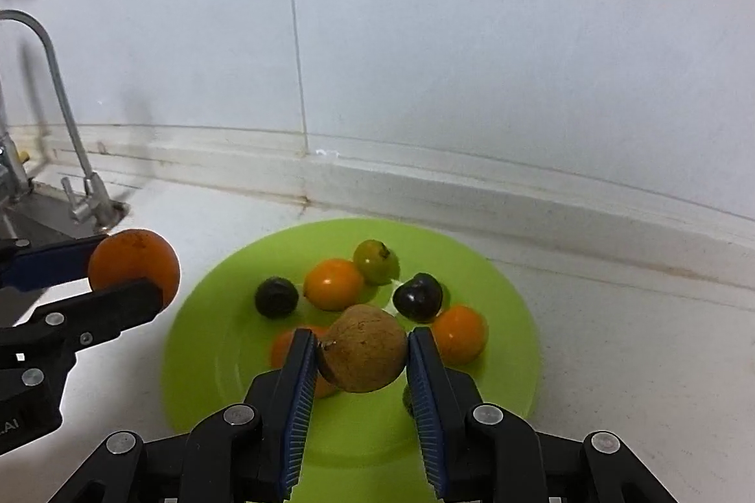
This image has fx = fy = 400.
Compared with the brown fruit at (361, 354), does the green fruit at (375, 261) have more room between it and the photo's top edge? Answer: no
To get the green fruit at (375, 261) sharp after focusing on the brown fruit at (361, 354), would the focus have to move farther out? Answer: yes
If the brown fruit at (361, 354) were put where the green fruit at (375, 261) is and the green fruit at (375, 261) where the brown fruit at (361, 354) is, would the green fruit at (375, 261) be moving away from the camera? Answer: no
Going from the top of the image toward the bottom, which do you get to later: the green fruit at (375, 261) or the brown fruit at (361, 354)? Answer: the brown fruit
